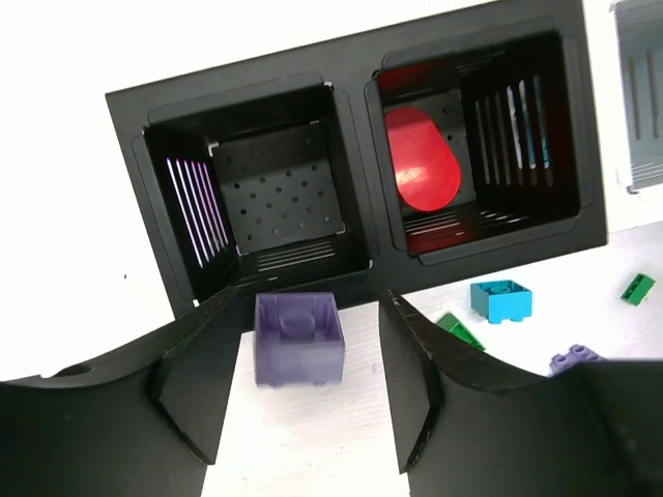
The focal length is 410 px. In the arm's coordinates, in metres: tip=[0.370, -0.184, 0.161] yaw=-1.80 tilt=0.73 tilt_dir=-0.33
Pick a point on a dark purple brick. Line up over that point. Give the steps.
Dark purple brick: at (298, 338)
Where the gripper would land: (308, 293)
Error right in the picture ≈ -0.004 m
Error up in the picture ≈ -0.012 m
Picture right, in the arm's axes = (cos(yaw), sin(yaw)) = (cos(-1.80), sin(-1.80)) = (-0.227, -0.974)
Picture up, in the arm's axes = (-sin(yaw), cos(yaw)) = (0.974, -0.227)
Move = error right * picture right + error up * picture up = -0.004 * (-0.227, -0.974) + (-0.012) * (0.974, -0.227) = (-0.011, 0.007) m
Target = tip + move = (0.370, -0.184) + (-0.011, 0.007) = (0.359, -0.177) m
Length of the move = sqrt((-0.011)^2 + 0.007^2) = 0.013 m
Lined up already (within 0.02 m)? 0.013 < 0.02, so yes
